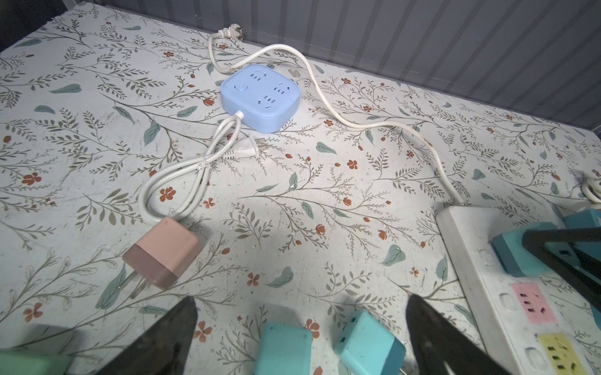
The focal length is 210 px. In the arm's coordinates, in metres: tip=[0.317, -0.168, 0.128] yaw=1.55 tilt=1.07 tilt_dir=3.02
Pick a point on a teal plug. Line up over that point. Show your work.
Teal plug: pixel (368, 348)
Where the gripper would land: (277, 323)
Gap right in the picture ≈ 0.074 m
Gap up in the picture ≈ -0.015 m
Picture right, in the arm's axes = (cos(yaw), sin(yaw)) = (cos(1.55), sin(1.55)) = (0.021, 1.000)
Picture up, in the arm's axes = (-sin(yaw), cos(yaw)) = (-1.000, 0.021)
Move = gap right × picture right + gap up × picture up = 0.074 × (0.021, 1.000) + (-0.015) × (-1.000, 0.021) = (0.017, 0.074) m
Goal = tip + move = (0.317, -0.168) + (0.017, 0.074) = (0.334, -0.094) m
Length of the move = √(0.017² + 0.074²) = 0.076 m
Already lined up (within 0.02 m)? 0.076 ≥ 0.02, so no
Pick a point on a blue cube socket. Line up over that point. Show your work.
Blue cube socket: pixel (259, 92)
Where the gripper would land: (277, 323)
Gap right in the picture ≈ -0.040 m
Gap up in the picture ≈ 0.262 m
Picture right, in the arm's axes = (cos(yaw), sin(yaw)) = (cos(1.55), sin(1.55)) = (0.021, 1.000)
Picture up, in the arm's axes = (-sin(yaw), cos(yaw)) = (-1.000, 0.021)
Move = gap right × picture right + gap up × picture up = -0.040 × (0.021, 1.000) + 0.262 × (-1.000, 0.021) = (-0.263, -0.034) m
Goal = tip + move = (0.317, -0.168) + (-0.263, -0.034) = (0.054, -0.202) m
Length of the move = √((-0.263)² + (-0.034)²) = 0.265 m
Already lined up (within 0.02 m)? 0.265 ≥ 0.02, so no
